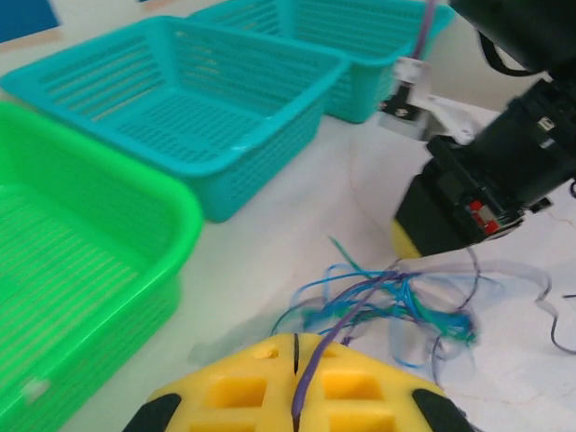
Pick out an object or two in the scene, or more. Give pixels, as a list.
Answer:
- purple strand [329, 338]

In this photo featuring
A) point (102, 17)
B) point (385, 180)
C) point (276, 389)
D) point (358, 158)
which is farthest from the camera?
point (102, 17)

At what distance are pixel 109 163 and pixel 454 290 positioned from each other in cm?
32.1

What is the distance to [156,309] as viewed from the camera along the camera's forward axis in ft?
0.88

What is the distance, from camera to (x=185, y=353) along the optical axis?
289 millimetres

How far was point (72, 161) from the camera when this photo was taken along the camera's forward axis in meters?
0.35

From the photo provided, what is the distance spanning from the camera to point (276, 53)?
46.7cm

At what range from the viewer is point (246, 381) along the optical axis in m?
0.07

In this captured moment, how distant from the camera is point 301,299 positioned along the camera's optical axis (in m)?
0.32

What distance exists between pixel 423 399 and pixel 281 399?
0.02 m

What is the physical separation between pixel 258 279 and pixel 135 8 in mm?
482

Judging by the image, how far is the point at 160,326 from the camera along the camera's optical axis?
298 mm

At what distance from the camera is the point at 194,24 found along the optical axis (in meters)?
0.52

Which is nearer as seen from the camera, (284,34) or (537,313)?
(537,313)

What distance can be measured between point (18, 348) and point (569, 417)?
1.344ft

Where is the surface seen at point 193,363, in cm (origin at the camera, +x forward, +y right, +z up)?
(28.2, -7.3, -11.4)

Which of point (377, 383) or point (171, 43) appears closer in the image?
point (377, 383)

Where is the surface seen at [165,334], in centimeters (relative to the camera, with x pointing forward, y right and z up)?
(30.0, -10.1, -9.7)
